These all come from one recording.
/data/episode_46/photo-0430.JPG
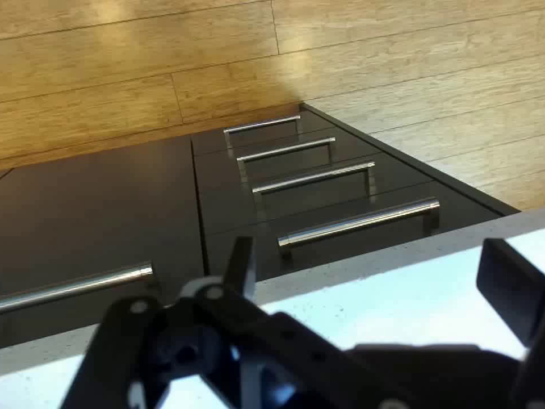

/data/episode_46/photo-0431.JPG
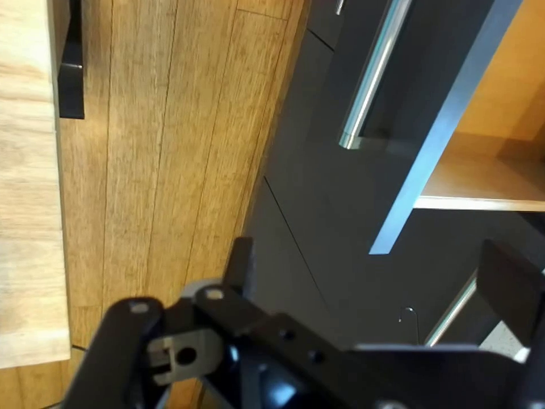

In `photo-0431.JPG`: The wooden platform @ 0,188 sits 35 centimeters from the camera.
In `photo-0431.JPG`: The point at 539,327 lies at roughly 9 centimeters from the camera.
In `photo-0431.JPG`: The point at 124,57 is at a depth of 100 centimeters.
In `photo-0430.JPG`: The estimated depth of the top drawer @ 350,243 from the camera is 43 centimeters.
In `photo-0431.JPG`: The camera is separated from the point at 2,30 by 28 centimeters.
